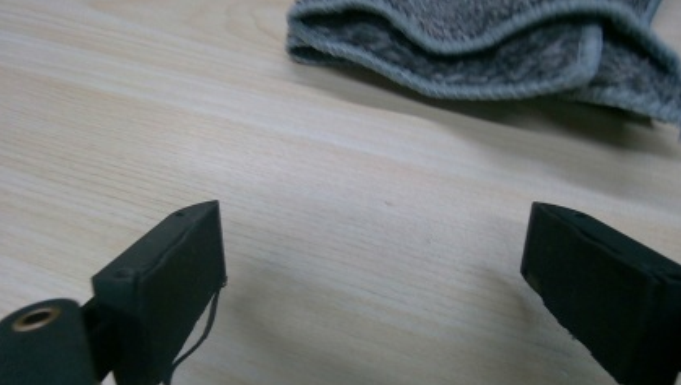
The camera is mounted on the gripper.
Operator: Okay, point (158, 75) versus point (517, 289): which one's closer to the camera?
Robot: I'd say point (517, 289).
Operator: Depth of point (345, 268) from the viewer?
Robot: 11.0 centimeters or so.
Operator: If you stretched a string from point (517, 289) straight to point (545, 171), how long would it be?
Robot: Just about 4.7 centimeters.
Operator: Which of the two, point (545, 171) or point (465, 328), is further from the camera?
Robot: It's point (545, 171).
